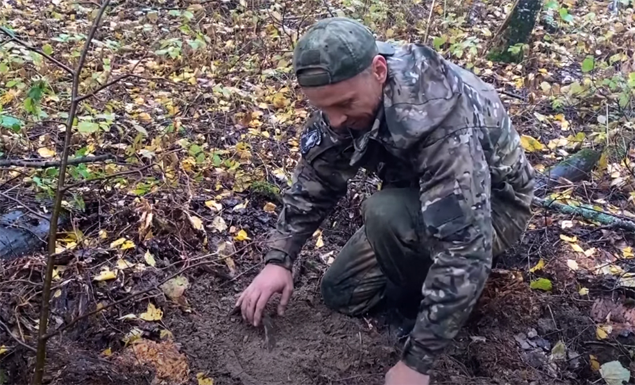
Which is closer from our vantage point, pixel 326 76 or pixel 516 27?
pixel 326 76

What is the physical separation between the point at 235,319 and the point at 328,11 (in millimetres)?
3386

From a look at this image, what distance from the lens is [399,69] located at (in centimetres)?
206

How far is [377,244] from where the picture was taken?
237cm

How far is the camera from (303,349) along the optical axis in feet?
8.20

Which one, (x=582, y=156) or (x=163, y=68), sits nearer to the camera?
(x=582, y=156)

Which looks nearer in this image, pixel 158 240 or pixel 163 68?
pixel 158 240

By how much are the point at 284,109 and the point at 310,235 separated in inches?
79.5

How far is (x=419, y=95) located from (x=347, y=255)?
3.03 feet

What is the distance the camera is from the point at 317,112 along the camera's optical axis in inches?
95.4

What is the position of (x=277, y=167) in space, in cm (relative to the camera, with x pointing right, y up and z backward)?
(-24, 15, -368)

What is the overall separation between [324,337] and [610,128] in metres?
2.57

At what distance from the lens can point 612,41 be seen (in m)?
5.62

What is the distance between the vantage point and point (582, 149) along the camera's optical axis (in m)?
3.89

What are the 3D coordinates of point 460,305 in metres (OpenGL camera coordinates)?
(0.44, -0.35, -1.89)

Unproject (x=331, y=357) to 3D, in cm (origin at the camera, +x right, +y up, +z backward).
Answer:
(5, -66, -244)

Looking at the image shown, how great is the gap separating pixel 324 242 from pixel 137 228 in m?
0.93

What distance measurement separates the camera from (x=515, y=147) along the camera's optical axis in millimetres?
2404

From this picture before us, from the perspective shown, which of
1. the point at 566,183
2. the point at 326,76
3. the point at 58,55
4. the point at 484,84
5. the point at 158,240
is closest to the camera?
the point at 326,76

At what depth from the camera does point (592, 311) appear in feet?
8.89

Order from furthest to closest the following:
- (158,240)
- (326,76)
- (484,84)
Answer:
(158,240) → (484,84) → (326,76)

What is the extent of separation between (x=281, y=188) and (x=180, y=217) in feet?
2.24

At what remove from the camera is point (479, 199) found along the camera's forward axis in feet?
6.36
